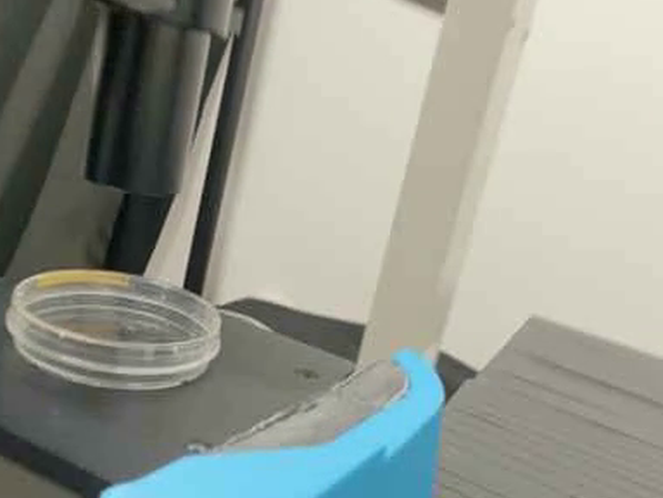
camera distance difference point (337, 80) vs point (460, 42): 93.1 cm
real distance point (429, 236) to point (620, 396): 34.9 cm
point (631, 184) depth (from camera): 105.2 cm
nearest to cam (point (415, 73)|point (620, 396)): point (620, 396)
